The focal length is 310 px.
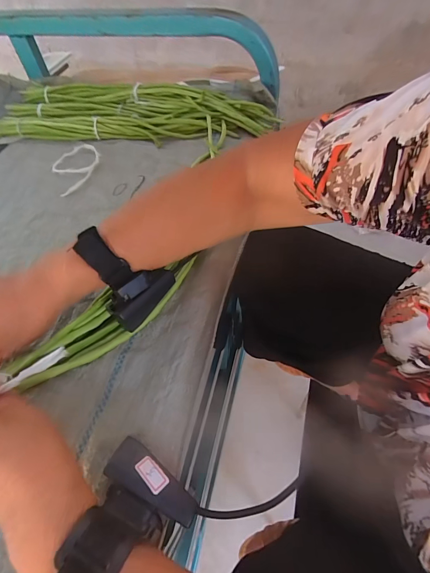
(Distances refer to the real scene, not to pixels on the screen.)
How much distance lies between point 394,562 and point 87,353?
530 millimetres

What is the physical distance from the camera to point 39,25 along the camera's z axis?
0.58 m

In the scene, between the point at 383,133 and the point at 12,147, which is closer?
the point at 383,133

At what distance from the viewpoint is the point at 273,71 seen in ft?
1.81

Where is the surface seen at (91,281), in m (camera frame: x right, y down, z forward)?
(-0.113, -0.005, 0.287)

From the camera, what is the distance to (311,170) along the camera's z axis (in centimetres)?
24.3

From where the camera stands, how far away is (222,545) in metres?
0.86

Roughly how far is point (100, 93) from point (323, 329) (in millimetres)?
625

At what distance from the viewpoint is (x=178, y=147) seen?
0.52 m

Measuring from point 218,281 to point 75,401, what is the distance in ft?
0.61

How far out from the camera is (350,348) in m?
0.62

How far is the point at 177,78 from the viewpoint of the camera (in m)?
0.70

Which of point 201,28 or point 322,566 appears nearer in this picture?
point 322,566

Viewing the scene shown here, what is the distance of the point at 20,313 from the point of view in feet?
0.88

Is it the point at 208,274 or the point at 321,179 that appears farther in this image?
the point at 208,274

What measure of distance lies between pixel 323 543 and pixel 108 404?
1.487 feet

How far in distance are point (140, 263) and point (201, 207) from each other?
78 millimetres

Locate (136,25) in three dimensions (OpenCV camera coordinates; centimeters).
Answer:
(-13.6, -45.2, 54.5)

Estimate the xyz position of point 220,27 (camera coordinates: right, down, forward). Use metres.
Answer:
(0.008, -0.422, 0.512)

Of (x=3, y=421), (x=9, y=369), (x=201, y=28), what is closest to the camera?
(x=3, y=421)

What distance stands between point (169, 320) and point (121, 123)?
38.8 centimetres

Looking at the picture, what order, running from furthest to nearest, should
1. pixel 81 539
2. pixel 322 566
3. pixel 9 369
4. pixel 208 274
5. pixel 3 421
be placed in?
1. pixel 322 566
2. pixel 208 274
3. pixel 9 369
4. pixel 3 421
5. pixel 81 539

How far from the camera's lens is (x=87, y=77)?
0.76 metres
